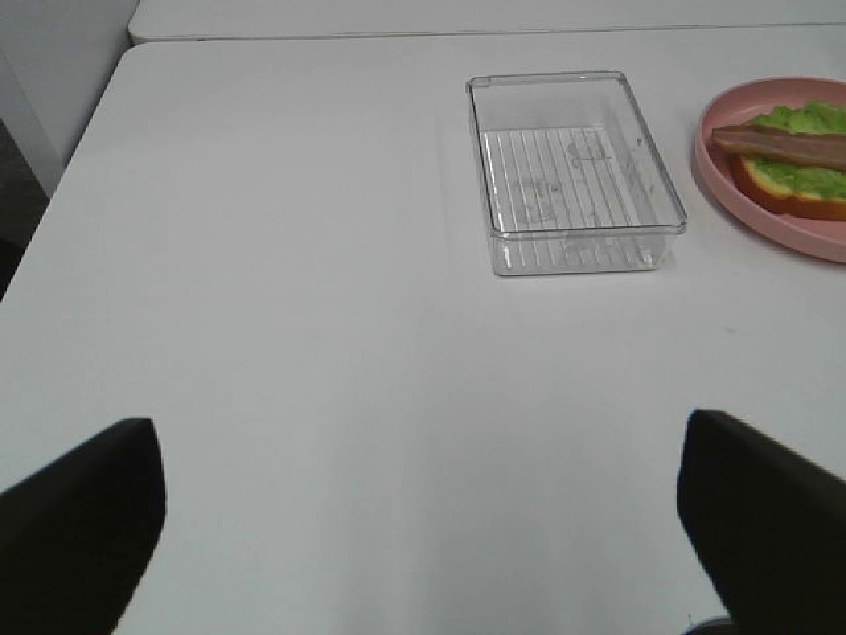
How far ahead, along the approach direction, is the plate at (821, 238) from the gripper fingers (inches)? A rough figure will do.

13

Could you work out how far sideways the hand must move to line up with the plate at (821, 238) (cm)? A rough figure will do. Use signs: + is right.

28

